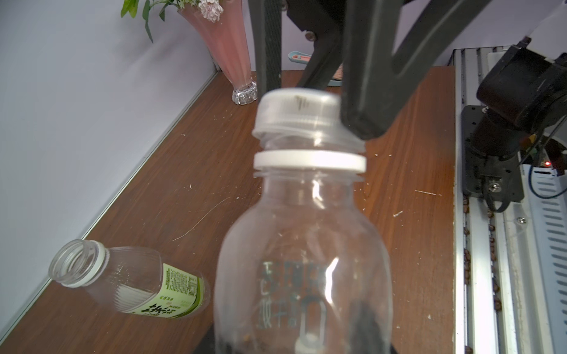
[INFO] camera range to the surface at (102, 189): 50.1 cm
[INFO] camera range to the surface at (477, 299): 25.7 cm
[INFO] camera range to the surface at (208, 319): 30.0 cm
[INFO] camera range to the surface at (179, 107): 66.1 cm
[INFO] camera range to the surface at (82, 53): 43.8 cm
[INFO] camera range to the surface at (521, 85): 26.1 cm
